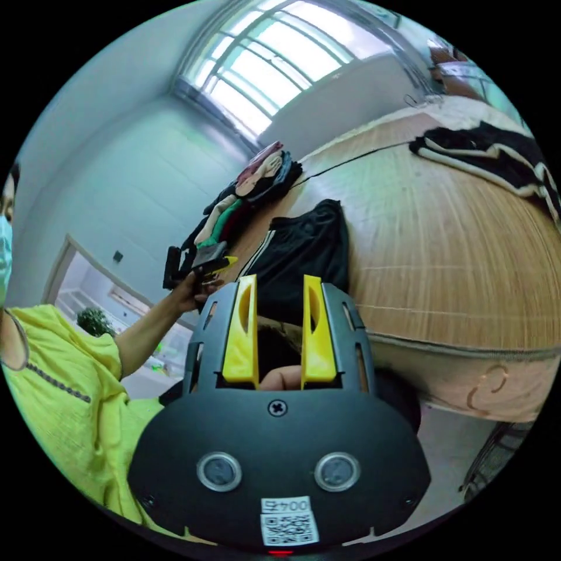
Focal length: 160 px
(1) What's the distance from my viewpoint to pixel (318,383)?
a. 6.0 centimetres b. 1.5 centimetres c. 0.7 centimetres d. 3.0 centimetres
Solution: a
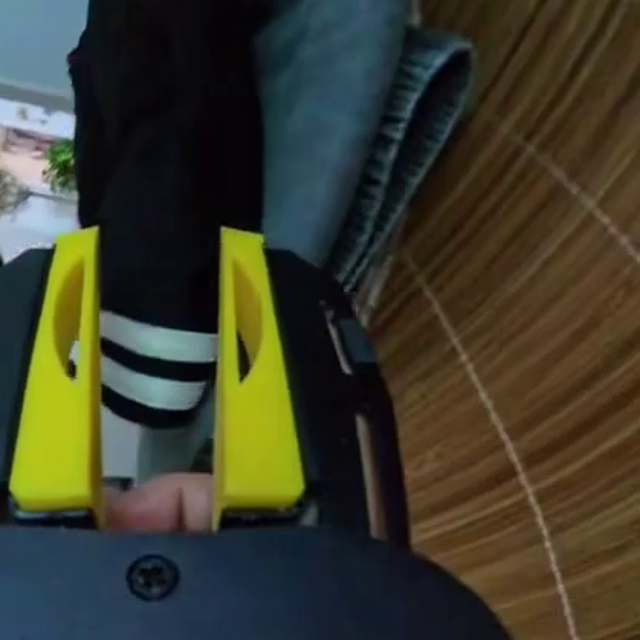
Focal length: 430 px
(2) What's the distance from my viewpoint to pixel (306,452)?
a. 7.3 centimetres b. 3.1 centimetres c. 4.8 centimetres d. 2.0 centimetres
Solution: a
